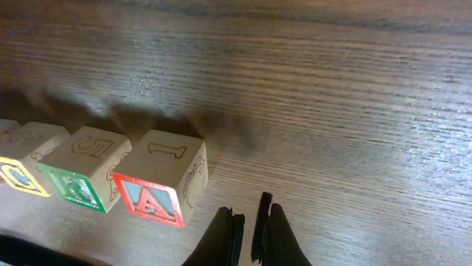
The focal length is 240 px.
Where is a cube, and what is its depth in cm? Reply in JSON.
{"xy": [161, 173], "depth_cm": 9.8}
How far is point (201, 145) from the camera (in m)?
0.112
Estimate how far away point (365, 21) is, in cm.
6.8
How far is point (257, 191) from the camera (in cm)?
12.6
